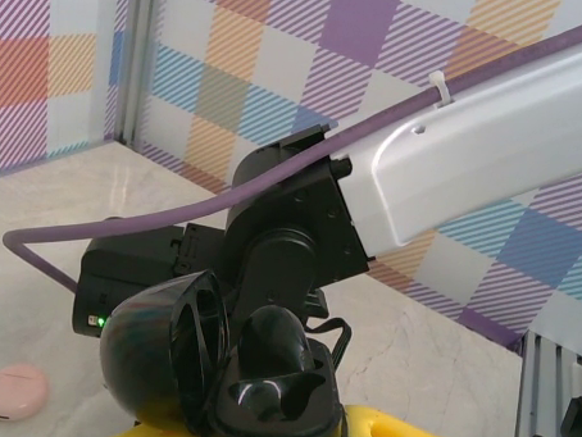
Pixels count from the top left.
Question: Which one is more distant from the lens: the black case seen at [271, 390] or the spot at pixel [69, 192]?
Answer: The spot at pixel [69, 192]

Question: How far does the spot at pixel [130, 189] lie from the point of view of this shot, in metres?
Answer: Approximately 0.734m

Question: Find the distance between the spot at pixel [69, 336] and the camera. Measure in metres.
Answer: Approximately 0.473m

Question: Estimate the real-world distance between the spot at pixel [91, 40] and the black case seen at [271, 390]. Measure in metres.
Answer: Approximately 0.802m

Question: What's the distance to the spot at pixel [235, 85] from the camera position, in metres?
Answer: Approximately 0.805m

